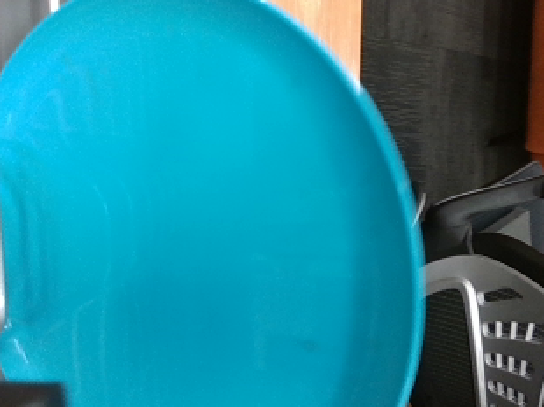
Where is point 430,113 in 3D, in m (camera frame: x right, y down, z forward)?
(0.462, -0.263, 1.558)

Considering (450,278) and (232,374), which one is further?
(450,278)

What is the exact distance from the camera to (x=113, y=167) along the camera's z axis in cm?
18.4

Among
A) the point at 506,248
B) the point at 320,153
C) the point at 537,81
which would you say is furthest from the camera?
the point at 537,81

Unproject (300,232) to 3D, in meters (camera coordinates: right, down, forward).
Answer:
(0.008, 0.008, 0.157)

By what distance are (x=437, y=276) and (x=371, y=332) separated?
70.3cm

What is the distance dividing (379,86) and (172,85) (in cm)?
132.6

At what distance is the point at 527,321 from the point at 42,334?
65.0cm

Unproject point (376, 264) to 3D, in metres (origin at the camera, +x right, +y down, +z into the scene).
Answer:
(0.028, 0.016, 0.144)

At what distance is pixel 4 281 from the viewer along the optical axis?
0.182m

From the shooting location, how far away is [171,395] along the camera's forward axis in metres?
0.186

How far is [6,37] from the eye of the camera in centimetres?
22.0

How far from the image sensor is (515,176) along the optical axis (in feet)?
3.261

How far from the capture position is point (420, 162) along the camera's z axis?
1552 millimetres

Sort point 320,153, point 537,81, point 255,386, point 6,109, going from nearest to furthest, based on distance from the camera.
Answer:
point 320,153 < point 255,386 < point 6,109 < point 537,81

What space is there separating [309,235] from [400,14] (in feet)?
4.681

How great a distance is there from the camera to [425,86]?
5.031 feet

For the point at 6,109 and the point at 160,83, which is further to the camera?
the point at 6,109

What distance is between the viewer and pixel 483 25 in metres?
1.666

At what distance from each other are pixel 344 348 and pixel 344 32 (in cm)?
26.8

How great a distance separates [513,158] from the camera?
1844 millimetres

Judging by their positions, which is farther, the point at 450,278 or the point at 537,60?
the point at 537,60

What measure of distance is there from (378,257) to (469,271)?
2.257ft
